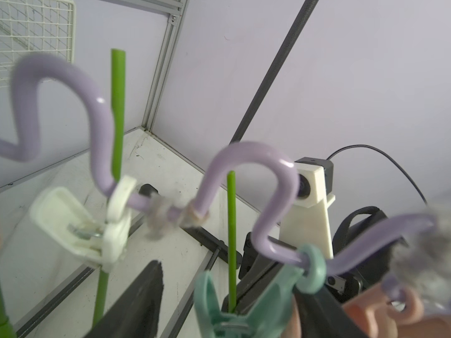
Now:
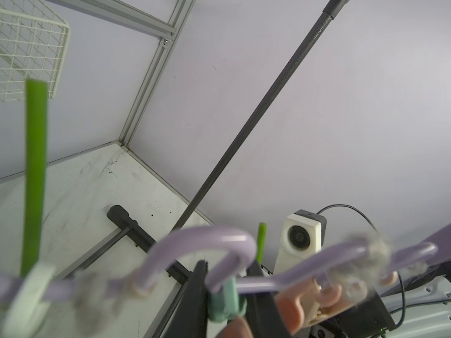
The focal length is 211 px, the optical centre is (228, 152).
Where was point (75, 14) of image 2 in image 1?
[83, 0]
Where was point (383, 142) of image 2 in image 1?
[417, 93]
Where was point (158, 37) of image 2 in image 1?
[166, 15]
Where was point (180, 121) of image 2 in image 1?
[197, 99]
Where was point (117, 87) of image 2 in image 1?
[133, 72]
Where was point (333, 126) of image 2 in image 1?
[358, 82]
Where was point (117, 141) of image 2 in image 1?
[141, 126]
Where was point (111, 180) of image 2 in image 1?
[138, 162]
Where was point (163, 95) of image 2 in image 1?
[177, 74]
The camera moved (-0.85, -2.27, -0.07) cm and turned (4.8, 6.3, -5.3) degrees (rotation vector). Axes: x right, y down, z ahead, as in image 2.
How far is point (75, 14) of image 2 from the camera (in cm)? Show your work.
Match in image 1: (83, 0)
Lens distortion: small, but non-square pixels can throw off triangulation
Depth by eye ≈ 38.1 cm
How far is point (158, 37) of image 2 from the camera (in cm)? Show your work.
Match in image 1: (166, 15)
Lens distortion: small, but non-square pixels can throw off triangulation
Depth by eye ≈ 61.2 cm
